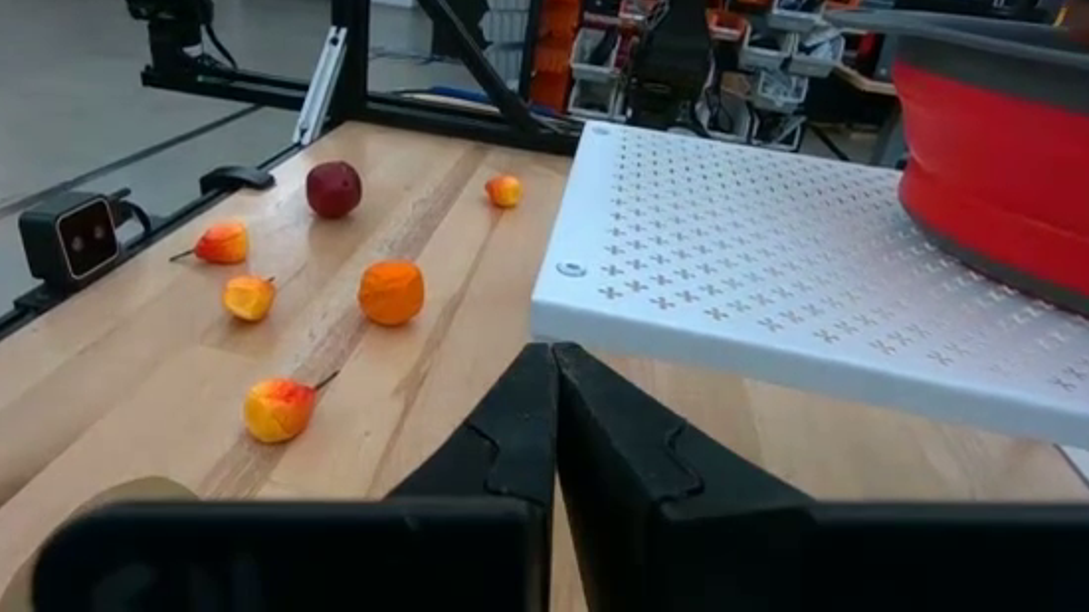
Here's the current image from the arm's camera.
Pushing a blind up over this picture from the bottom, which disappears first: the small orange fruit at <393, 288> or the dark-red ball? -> The small orange fruit
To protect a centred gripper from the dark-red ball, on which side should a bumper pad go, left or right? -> Left
